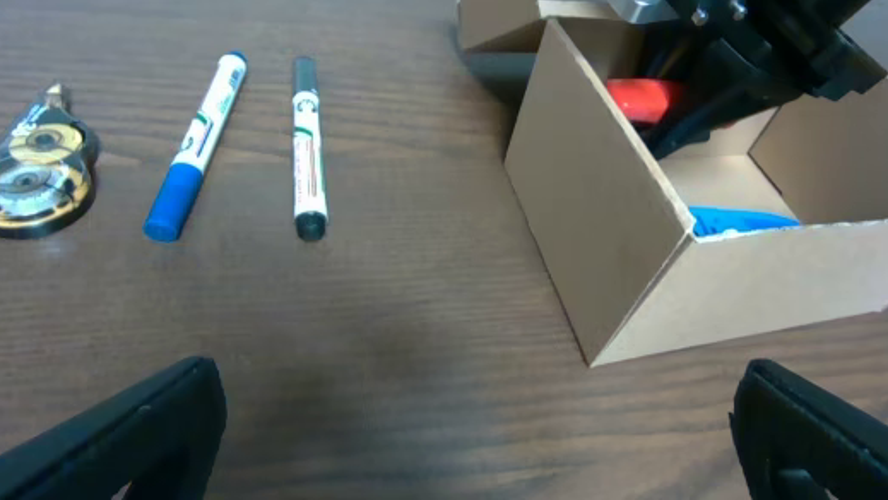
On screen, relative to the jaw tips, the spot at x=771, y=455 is lower.
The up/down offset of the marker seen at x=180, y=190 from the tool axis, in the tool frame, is 4.2 cm down.
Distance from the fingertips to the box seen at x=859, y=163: 32.4 cm.
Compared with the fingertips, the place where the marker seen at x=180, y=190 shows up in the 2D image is higher.
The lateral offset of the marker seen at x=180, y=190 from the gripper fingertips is 13.9 cm to the left.
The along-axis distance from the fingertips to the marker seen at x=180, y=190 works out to 16.5 cm.
